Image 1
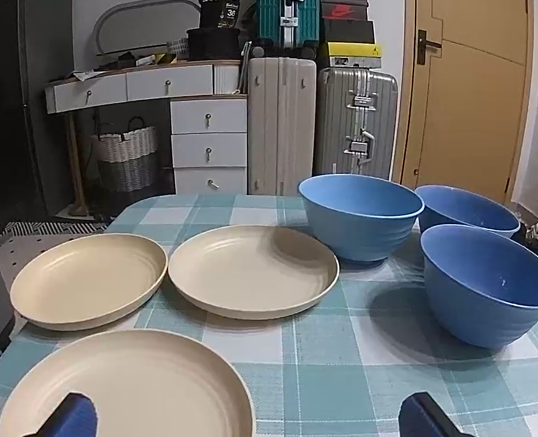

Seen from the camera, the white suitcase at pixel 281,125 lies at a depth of one hundred fifty-six centimetres.
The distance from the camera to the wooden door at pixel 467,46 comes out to one hundred eighty-one centimetres.
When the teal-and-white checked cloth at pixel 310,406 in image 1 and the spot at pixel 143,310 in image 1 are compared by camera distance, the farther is the spot at pixel 143,310 in image 1.
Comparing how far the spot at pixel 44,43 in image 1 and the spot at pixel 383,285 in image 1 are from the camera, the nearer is the spot at pixel 383,285 in image 1.
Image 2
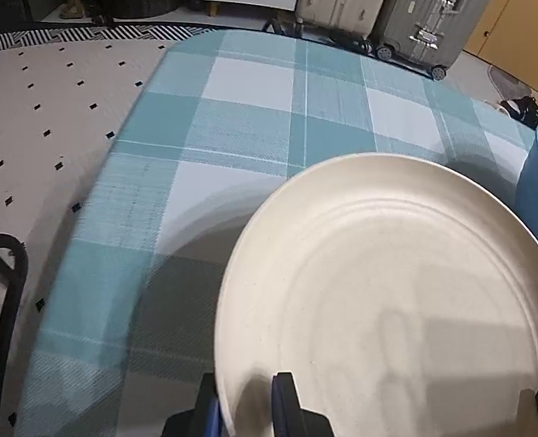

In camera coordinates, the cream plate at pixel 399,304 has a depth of sixteen centimetres.
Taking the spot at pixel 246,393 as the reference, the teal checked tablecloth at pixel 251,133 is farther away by sixteen centimetres.
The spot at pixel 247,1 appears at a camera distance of one hundred nineteen centimetres.
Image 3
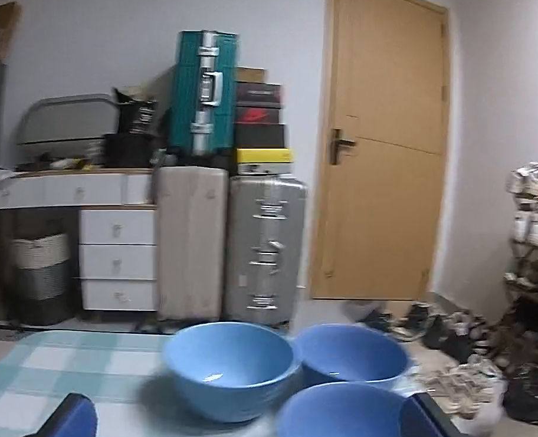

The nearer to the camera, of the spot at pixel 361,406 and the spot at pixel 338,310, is the spot at pixel 361,406.
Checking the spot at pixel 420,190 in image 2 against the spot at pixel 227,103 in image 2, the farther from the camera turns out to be the spot at pixel 227,103 in image 2.
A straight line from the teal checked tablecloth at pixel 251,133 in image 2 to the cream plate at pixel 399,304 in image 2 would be seventeen centimetres long.
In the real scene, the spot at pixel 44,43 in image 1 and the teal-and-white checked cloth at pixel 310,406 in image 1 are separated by two hundred seven centimetres, point to point.
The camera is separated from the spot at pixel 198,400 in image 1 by twenty-five centimetres.
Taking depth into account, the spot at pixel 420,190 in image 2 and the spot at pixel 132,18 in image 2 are one hundred forty-four centimetres apart.
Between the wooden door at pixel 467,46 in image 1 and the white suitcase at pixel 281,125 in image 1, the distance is one hundred thirty-seven centimetres.
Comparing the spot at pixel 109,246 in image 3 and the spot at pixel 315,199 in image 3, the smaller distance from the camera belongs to the spot at pixel 109,246 in image 3.
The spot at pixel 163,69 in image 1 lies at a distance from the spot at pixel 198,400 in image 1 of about one hundred fifty-two centimetres.
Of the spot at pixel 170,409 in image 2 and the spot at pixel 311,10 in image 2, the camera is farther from the spot at pixel 311,10 in image 2.
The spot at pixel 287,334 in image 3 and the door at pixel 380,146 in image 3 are one hundred thirty centimetres apart.
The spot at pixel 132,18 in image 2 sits one hundred twenty-one centimetres from the camera.
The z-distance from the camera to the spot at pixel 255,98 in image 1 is one hundred fifty-two centimetres.
